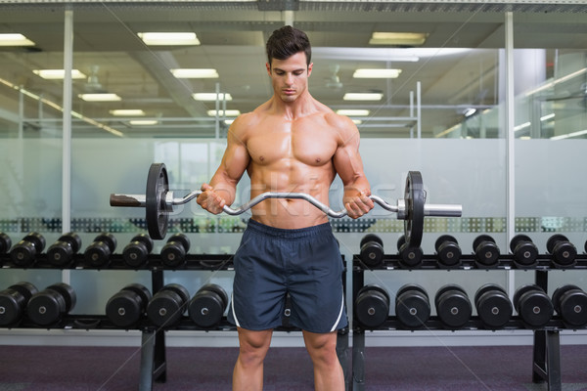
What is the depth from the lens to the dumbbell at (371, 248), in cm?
279.3
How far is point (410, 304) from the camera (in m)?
2.525
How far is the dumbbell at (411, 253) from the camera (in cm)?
278.9
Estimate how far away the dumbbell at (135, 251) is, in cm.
279.3
